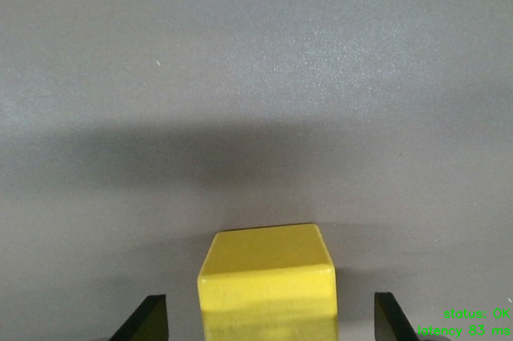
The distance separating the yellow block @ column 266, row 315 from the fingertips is 40 millimetres.
